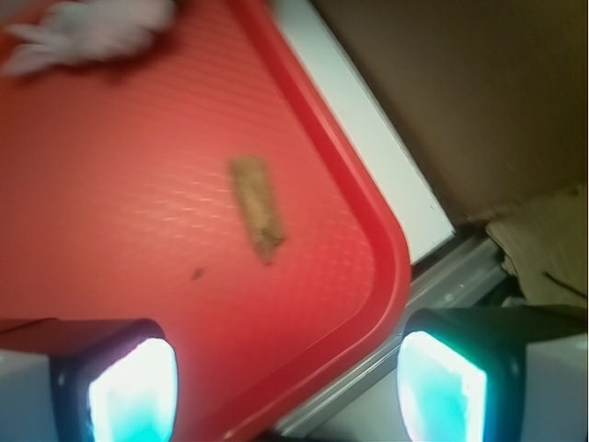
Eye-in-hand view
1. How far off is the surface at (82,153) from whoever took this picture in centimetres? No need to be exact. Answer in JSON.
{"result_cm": 18}
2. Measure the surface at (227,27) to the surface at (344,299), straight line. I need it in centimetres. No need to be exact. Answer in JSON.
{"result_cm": 21}
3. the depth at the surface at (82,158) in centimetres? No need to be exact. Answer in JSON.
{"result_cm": 18}
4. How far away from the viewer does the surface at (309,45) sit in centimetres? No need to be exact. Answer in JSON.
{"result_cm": 23}
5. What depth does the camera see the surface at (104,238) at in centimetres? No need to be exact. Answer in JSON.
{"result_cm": 18}
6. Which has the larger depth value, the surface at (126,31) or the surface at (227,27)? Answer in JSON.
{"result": "surface at (227,27)"}
